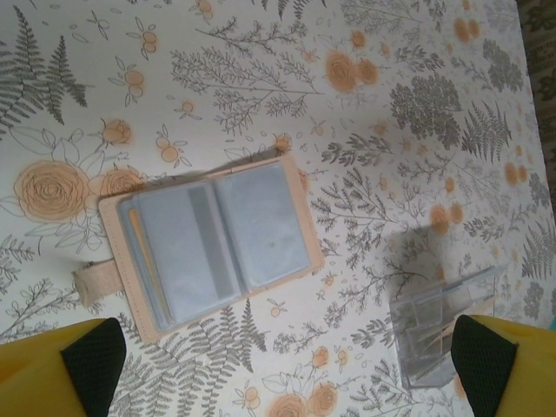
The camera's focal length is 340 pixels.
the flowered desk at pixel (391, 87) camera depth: 406 millimetres
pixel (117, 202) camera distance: 232 millimetres
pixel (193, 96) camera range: 273 millimetres
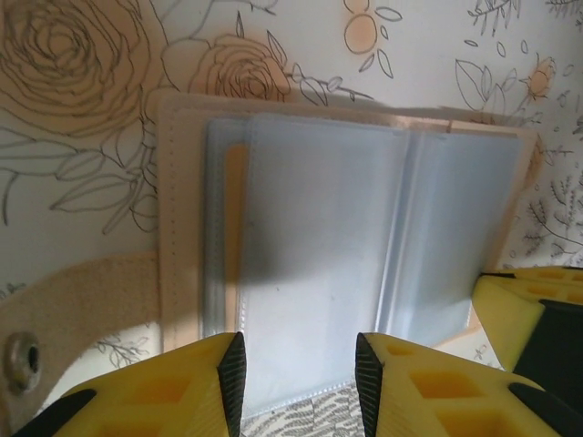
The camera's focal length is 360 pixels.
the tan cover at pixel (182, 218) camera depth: 98 millimetres
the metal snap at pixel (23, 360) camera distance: 84 millimetres
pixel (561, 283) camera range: 147 millimetres
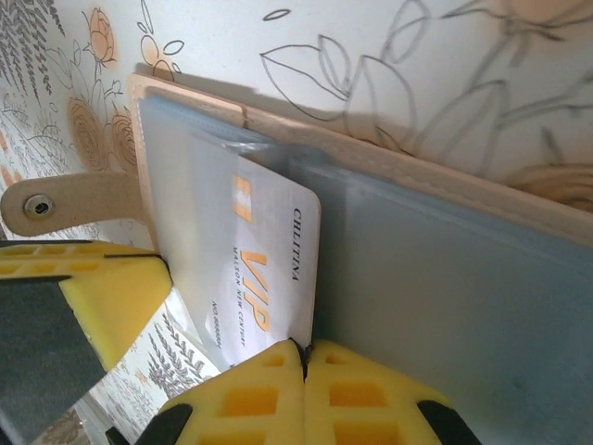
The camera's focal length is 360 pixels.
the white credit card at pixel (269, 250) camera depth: 91 millimetres
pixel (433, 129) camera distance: 65 millimetres
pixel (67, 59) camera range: 155 millimetres
